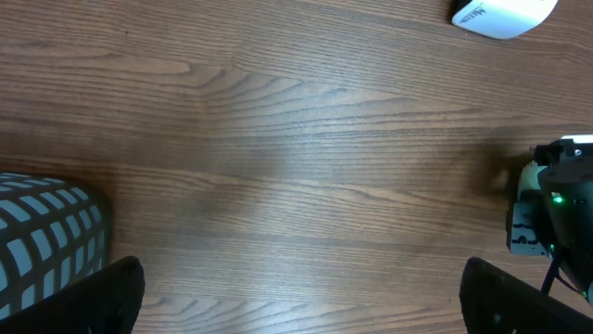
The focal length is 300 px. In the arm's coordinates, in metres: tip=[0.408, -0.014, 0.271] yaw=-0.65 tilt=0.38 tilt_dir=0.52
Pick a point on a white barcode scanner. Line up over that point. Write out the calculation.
White barcode scanner: pixel (498, 19)
Going straight down, the gripper lands at: (262, 171)
Gap right in the image: about 0.268 m
Gap up in the image: about 0.178 m
Image right, in the arm's axes = (cos(yaw), sin(yaw)) = (cos(-0.65), sin(-0.65)) = (0.796, -0.605)
Image up, in the arm's axes = (-sin(yaw), cos(yaw)) = (0.605, 0.796)
Move = gap right * image right + gap up * image up = 0.268 * (0.796, -0.605) + 0.178 * (0.605, 0.796) = (0.321, -0.020) m
Target = tip + move = (0.408, -0.014) + (0.321, -0.020) = (0.729, -0.034) m
Distance to move = sqrt(0.321^2 + (-0.020)^2) = 0.322 m
Already lined up (within 0.02 m)? 0.322 >= 0.02, so no
